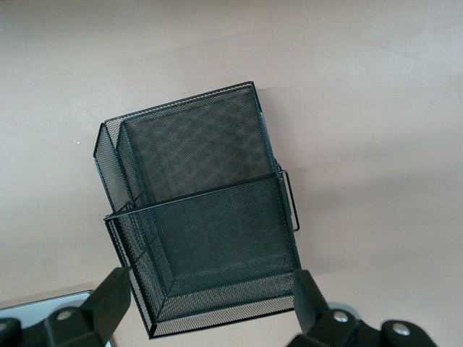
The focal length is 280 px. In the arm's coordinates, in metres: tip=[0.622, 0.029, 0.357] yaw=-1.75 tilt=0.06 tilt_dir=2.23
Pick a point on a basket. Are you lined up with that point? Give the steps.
Basket: at (200, 223)
Spot straight below the gripper: (233, 175)
Error right in the image ≈ -0.065 m
Error up in the image ≈ -0.094 m
Image right, in the arm's axes = (cos(yaw), sin(yaw)) = (cos(-1.75), sin(-1.75)) = (-0.178, -0.984)
Image up, in the arm's axes = (-sin(yaw), cos(yaw)) = (0.984, -0.178)
Move = error right · image right + error up · image up = -0.065 · (-0.178, -0.984) + (-0.094) · (0.984, -0.178) = (-0.081, 0.081) m
Target = tip + move = (0.622, 0.029) + (-0.081, 0.081) = (0.541, 0.110) m
Length of the move = √((-0.081)² + 0.081²) = 0.115 m
Lined up (within 0.02 m)? 0.115 ≥ 0.02, so no
